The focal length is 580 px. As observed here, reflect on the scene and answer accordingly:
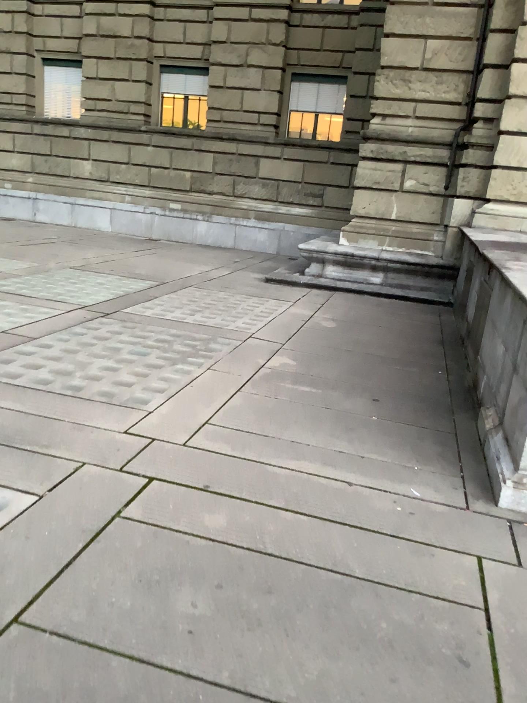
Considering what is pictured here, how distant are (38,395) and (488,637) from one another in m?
3.18

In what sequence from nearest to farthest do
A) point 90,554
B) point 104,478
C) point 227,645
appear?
1. point 227,645
2. point 90,554
3. point 104,478

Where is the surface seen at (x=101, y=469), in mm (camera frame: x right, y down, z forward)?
(-880, 688, 3184)

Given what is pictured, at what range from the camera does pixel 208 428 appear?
388cm

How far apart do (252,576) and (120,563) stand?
557mm

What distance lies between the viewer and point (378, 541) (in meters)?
2.81

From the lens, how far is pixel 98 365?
4.85 m

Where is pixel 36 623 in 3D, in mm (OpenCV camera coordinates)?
(-808, 996, 2074)

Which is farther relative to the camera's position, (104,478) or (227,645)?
(104,478)

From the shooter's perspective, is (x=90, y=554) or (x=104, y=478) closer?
(x=90, y=554)

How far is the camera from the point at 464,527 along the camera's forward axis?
3.01 meters

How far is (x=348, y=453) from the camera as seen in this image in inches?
147

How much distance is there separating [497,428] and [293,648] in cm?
260

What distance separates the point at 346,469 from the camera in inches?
138

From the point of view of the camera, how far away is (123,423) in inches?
149

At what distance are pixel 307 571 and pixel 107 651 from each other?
91 centimetres

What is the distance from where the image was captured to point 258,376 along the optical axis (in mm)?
4965

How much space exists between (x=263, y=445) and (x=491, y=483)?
1.40 meters

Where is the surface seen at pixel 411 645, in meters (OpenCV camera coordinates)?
(0.56, 1.12, 2.17)

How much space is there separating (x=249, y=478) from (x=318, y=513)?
1.57ft

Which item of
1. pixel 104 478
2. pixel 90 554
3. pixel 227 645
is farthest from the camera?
pixel 104 478

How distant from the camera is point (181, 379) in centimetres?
474
